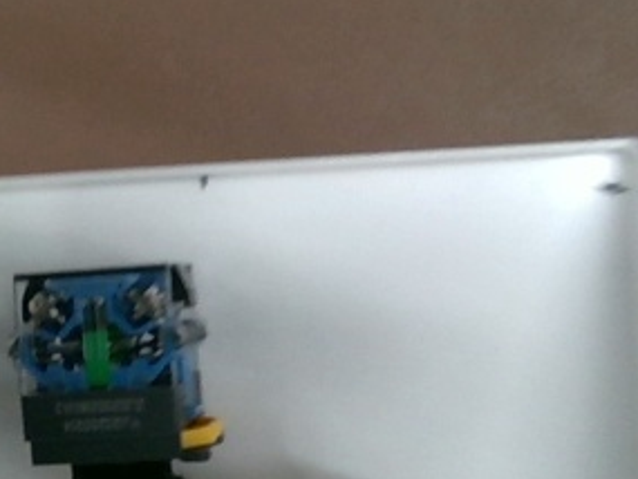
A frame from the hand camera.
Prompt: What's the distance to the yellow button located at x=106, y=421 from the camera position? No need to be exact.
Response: The yellow button located at x=106, y=421 lies at roughly 188 mm from the camera.

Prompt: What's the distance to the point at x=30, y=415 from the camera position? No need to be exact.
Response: The point at x=30, y=415 lies at roughly 189 mm from the camera.

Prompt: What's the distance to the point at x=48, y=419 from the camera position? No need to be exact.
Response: The point at x=48, y=419 lies at roughly 189 mm from the camera.

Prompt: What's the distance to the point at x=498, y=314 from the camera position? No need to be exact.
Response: The point at x=498, y=314 lies at roughly 214 mm from the camera.

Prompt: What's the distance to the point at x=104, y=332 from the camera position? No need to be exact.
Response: The point at x=104, y=332 lies at roughly 189 mm from the camera.

